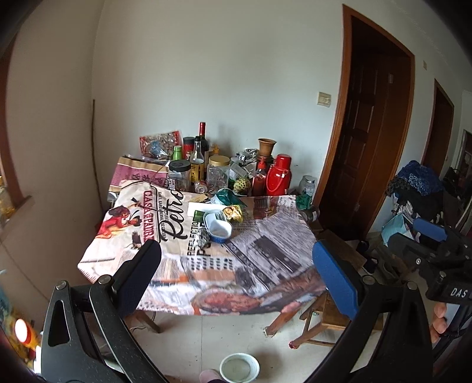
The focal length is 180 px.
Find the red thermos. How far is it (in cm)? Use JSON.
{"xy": [279, 175], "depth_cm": 72.3}
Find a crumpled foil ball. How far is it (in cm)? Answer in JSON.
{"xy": [202, 237], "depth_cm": 48.4}
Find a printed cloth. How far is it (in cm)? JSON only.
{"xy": [265, 235], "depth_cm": 57.8}
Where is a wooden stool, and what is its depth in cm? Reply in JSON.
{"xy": [330, 312], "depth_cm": 55.5}
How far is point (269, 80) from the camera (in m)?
0.832
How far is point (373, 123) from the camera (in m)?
1.305
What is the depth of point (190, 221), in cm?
60.6
